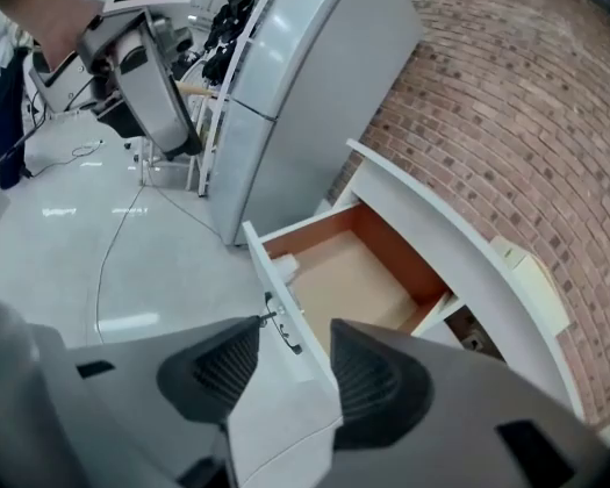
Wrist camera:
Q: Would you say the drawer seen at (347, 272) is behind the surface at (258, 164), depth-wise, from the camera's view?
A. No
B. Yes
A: A. No
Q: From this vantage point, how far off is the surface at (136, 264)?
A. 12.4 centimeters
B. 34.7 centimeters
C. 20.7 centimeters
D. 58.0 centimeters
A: D. 58.0 centimeters
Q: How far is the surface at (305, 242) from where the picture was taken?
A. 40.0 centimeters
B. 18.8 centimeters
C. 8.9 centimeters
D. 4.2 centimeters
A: A. 40.0 centimeters
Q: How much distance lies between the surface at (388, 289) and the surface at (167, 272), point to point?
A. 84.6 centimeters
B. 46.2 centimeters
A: A. 84.6 centimeters
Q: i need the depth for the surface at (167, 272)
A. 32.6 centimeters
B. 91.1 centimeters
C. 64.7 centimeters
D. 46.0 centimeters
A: C. 64.7 centimeters
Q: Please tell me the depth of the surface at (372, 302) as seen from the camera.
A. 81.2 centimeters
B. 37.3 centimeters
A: B. 37.3 centimeters
